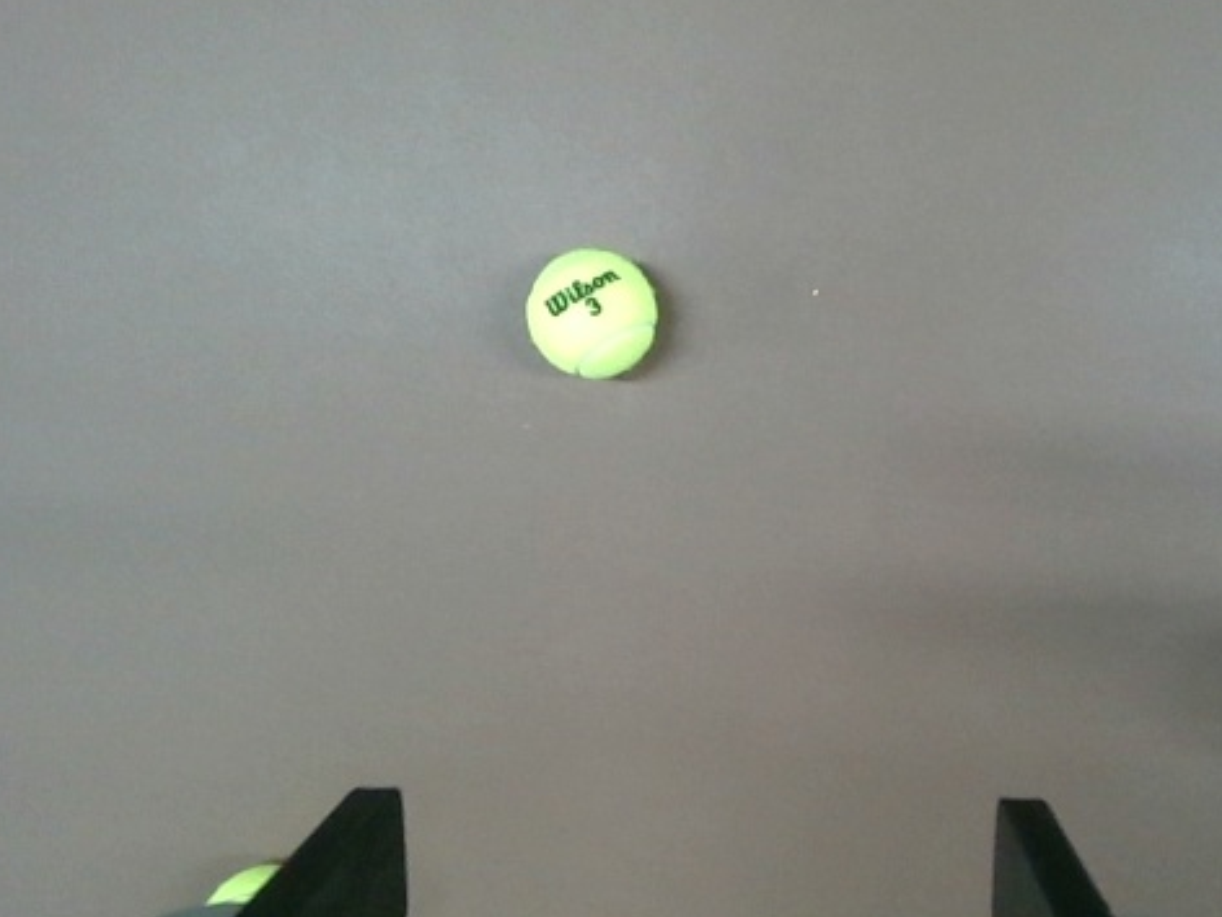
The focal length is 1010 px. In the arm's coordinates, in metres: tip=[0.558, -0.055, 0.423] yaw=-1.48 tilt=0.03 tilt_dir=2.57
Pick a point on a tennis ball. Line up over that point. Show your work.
Tennis ball: at (591, 309)
Where the gripper would land: (760, 500)
Error right in the image: about -0.084 m
Error up in the image: about 0.108 m
Image right, in the arm's axes = (cos(yaw), sin(yaw)) = (cos(-1.48), sin(-1.48)) = (0.091, -0.996)
Image up, in the arm's axes = (-sin(yaw), cos(yaw)) = (0.996, 0.091)
Move = error right * image right + error up * image up = -0.084 * (0.091, -0.996) + 0.108 * (0.996, 0.091) = (0.100, 0.093) m
New position = tip + move = (0.558, -0.055) + (0.100, 0.093) = (0.658, 0.038) m
Distance to move = sqrt(0.100^2 + 0.093^2) = 0.137 m
Lined up to begin with (within 0.02 m)? 0.137 >= 0.02, so no
